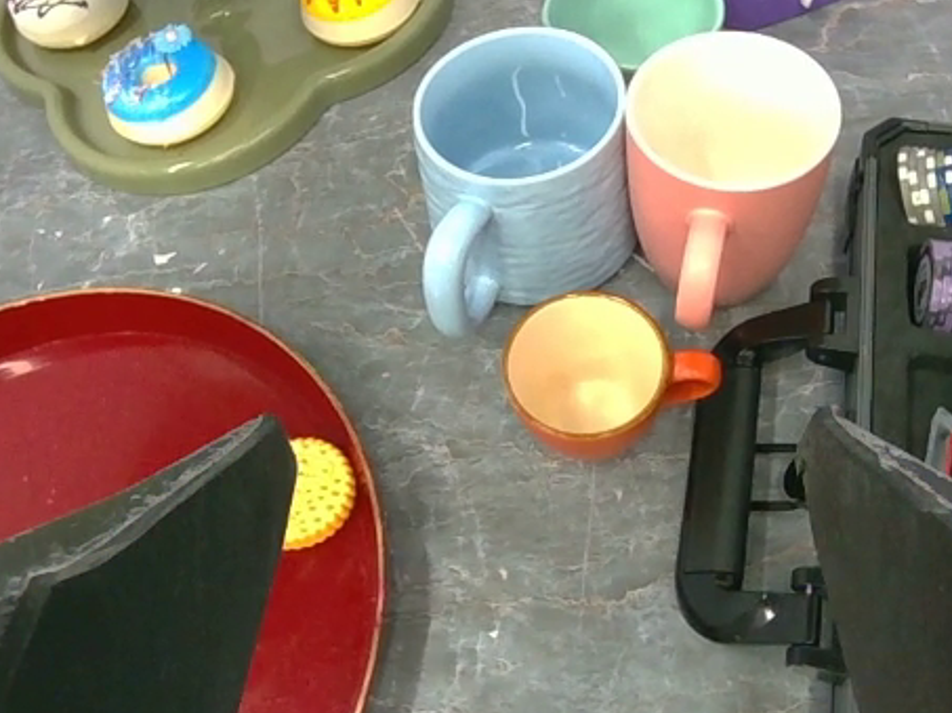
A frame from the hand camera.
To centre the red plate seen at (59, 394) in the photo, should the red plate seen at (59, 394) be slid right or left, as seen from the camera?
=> right
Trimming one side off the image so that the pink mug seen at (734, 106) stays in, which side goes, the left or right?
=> left
